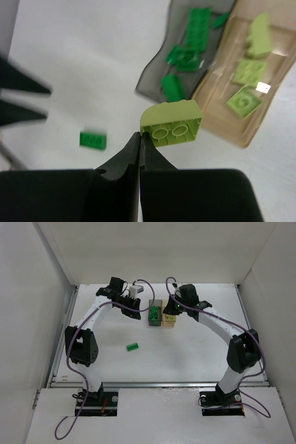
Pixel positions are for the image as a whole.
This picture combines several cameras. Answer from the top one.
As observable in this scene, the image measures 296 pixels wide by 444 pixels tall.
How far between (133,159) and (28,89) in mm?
184

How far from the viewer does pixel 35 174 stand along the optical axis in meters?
0.03

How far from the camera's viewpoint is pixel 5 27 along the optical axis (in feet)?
1.79

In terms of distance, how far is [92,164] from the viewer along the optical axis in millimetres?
395

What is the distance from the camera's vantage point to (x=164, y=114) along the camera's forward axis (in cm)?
13.5

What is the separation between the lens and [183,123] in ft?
0.45

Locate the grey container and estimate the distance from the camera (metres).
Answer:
(154, 75), 0.322 metres

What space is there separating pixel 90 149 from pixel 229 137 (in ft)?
0.91

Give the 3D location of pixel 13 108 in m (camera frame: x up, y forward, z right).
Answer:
(0.002, 0.180, -0.133)

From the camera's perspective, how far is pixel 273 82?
0.793 ft

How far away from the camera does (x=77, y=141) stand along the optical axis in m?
0.41

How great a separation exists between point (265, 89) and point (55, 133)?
17.46 inches

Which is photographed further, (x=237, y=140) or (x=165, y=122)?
(x=237, y=140)

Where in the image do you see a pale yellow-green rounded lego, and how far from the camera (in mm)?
(172, 122), 133 mm

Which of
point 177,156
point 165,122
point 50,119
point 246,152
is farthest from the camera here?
point 50,119

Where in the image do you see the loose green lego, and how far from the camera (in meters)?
(92, 140), 0.383 meters

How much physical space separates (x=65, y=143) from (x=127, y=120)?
185 mm

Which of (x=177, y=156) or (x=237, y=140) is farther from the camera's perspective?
(x=177, y=156)

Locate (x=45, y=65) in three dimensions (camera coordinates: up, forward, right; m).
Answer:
(0.113, 0.462, -0.258)

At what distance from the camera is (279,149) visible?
0.24 metres
